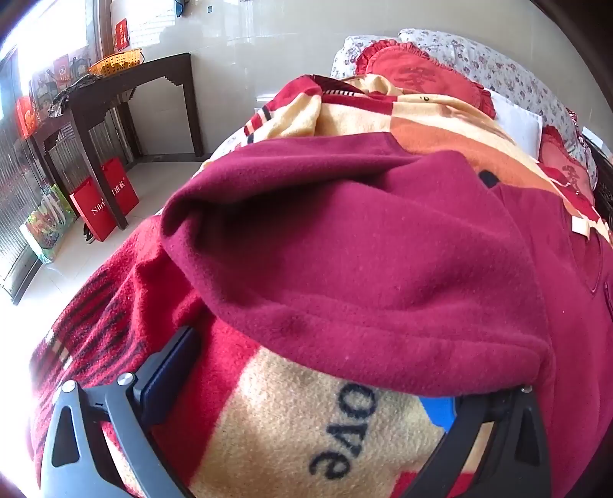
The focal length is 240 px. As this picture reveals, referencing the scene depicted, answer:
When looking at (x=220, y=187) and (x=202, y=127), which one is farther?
(x=202, y=127)

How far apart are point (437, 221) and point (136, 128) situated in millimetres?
2252

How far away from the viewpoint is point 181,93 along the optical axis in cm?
110.9

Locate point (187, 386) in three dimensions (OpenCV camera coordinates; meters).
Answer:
(-0.043, 0.049, 0.076)

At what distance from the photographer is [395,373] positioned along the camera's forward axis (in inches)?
2.40

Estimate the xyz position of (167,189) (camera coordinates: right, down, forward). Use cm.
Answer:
(-78.3, -43.9, 122.7)

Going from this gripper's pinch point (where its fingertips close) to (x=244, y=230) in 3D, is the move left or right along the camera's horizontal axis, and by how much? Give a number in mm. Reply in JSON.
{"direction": "left", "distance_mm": 24}

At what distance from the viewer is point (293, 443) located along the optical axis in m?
0.07

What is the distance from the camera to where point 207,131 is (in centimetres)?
134.3

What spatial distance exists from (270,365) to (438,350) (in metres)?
0.06

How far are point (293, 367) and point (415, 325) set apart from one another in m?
0.05

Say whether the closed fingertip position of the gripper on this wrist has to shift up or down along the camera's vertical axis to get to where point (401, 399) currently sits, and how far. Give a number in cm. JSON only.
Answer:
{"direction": "down", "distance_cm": 2.3}

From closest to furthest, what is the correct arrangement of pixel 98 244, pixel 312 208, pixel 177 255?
pixel 177 255 < pixel 312 208 < pixel 98 244

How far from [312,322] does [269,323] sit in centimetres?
1.5

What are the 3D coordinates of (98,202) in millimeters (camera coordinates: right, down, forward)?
(-996, -298, 844)

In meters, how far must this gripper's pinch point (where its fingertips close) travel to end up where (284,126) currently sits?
0.18

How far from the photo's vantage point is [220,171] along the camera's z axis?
0.10m

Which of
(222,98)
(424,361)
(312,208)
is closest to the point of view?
(424,361)

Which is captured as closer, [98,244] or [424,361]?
[424,361]

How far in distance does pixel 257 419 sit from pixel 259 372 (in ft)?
0.06

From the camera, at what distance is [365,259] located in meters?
0.09

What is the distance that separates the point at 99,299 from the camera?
101 mm

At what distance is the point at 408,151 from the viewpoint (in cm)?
17.7

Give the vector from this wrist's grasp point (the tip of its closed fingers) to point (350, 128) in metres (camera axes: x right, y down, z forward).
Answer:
(0.056, -0.171, 0.078)

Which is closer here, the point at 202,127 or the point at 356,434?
the point at 356,434

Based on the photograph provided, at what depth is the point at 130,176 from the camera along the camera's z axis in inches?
55.45

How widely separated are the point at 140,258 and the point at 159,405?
0.08 metres
